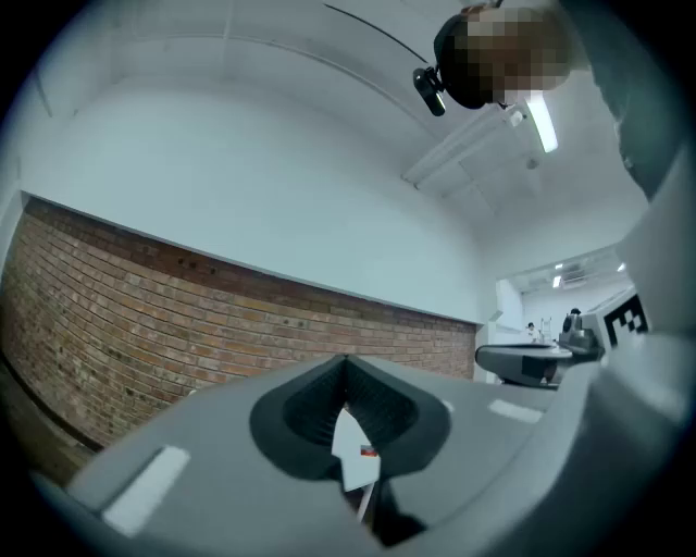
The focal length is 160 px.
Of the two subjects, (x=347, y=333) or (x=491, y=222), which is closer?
(x=347, y=333)

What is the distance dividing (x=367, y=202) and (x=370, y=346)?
1.034m

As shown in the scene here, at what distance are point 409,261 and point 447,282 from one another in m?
0.592

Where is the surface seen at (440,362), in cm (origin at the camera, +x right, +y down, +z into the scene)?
(96.4, 85.3, 139.9)

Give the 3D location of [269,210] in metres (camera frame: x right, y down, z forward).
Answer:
(-0.401, -0.358, 0.785)

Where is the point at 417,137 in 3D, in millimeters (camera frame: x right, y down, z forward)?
(777, -1519, 1358)

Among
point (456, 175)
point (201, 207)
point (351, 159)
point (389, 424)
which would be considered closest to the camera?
point (389, 424)

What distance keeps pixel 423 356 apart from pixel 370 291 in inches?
34.59

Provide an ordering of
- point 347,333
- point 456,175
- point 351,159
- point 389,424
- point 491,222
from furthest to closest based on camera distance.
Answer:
point 491,222 → point 456,175 → point 351,159 → point 347,333 → point 389,424

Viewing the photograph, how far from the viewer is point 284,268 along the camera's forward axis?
2.511 ft

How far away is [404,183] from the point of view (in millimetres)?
1493

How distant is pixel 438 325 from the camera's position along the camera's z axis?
1482mm

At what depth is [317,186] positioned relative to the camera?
965 millimetres

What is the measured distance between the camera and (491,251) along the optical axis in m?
2.108

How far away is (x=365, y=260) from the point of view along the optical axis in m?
1.021

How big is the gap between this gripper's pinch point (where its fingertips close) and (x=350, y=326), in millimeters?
949

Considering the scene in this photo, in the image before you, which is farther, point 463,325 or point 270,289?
point 463,325

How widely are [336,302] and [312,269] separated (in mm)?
291

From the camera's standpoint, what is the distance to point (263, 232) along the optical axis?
75.0cm

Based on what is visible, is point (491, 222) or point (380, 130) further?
point (491, 222)

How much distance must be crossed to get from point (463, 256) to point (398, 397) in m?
2.366

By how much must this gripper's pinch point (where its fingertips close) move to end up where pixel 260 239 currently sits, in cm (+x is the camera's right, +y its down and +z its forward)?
(-41.9, -24.0, 62.5)

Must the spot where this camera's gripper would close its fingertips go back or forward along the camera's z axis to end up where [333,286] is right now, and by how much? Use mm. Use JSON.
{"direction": "forward", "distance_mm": 763}

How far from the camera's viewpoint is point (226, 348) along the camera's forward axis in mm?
667

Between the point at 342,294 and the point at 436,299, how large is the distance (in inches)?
34.29

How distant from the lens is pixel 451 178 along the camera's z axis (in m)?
1.713

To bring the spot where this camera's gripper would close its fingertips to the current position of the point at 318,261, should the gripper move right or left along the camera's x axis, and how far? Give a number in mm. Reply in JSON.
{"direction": "left", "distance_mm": 151}
